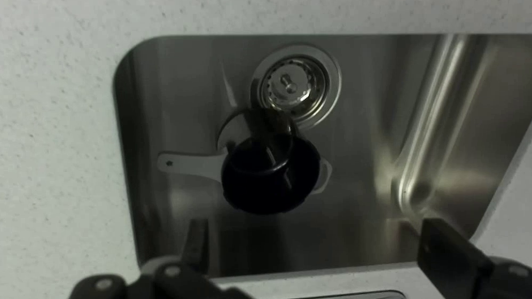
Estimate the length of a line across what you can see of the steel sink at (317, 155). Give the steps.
Physical span ≈ 38.6 cm
Edge pixels: (124, 157), (515, 154)
Span in pixels = √((515 − 124)² + (157 − 154)²) = 391 px
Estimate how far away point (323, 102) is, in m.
0.51
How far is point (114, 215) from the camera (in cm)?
36.0
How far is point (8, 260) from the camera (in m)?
0.37
